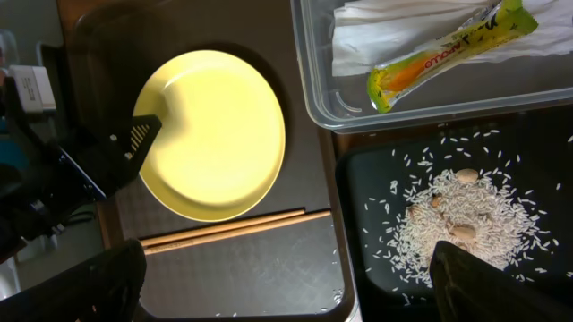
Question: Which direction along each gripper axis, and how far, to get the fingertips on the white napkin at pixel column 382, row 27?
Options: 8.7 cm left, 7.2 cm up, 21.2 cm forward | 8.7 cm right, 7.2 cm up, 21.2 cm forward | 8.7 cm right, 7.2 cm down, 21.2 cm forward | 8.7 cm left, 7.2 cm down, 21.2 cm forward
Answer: 8.7 cm right, 7.2 cm up, 21.2 cm forward

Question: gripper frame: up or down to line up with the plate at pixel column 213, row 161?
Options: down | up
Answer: down

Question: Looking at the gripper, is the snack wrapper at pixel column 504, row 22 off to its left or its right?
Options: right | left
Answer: right

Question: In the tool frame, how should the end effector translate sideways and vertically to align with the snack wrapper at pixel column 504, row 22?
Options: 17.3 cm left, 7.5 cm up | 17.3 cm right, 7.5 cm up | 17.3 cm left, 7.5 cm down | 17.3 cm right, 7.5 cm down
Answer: 17.3 cm right, 7.5 cm up

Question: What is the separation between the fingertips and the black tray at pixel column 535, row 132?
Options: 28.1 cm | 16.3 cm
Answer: 28.1 cm

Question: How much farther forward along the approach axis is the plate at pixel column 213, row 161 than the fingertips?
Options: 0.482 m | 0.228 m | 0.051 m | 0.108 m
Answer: 0.228 m

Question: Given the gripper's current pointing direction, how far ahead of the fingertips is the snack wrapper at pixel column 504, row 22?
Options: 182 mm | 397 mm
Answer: 182 mm

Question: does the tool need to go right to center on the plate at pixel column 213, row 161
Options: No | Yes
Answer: No

